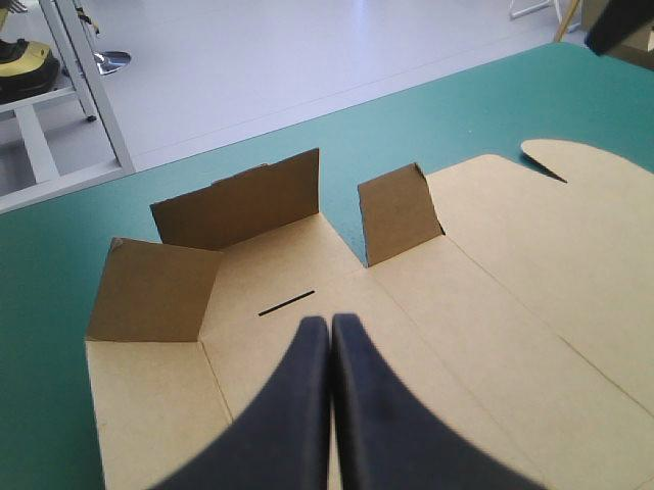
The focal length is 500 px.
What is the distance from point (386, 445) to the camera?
0.220ft

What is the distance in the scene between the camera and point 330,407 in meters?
0.104

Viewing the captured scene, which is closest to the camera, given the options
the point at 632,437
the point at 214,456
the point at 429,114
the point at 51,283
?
the point at 214,456

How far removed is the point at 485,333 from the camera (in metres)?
0.442

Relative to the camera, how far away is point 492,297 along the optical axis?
473 millimetres

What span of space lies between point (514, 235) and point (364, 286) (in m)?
0.176

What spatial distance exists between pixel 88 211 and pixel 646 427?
0.605m

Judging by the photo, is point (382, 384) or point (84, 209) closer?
point (382, 384)

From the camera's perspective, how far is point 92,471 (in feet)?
1.218

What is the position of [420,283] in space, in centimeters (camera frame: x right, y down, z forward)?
(9.5, 6.2, 49.3)

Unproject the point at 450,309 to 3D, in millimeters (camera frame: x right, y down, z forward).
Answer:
(117, 83, 464)

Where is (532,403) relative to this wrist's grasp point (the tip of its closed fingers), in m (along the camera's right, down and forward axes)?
(0.159, 0.109, 0.270)

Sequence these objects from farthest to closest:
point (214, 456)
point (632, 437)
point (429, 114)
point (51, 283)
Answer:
point (429, 114)
point (51, 283)
point (632, 437)
point (214, 456)

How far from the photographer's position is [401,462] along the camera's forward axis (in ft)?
0.205

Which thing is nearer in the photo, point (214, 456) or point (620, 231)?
point (214, 456)

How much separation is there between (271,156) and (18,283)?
340mm

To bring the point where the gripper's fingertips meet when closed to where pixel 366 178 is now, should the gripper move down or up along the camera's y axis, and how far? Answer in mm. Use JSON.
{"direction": "up", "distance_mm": 86}

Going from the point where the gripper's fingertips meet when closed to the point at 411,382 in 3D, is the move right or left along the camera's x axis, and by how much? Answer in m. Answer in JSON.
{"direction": "right", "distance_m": 0.069}

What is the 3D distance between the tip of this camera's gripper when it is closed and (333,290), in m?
0.375

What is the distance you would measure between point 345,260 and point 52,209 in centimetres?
38.2

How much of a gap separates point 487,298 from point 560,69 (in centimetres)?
59.3

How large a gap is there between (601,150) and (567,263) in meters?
0.242

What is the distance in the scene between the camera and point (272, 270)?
51.9 centimetres

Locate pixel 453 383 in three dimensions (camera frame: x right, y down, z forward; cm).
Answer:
(10.4, 13.1, 40.6)

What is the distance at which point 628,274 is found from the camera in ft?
1.592

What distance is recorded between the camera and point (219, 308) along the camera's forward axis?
18.98 inches
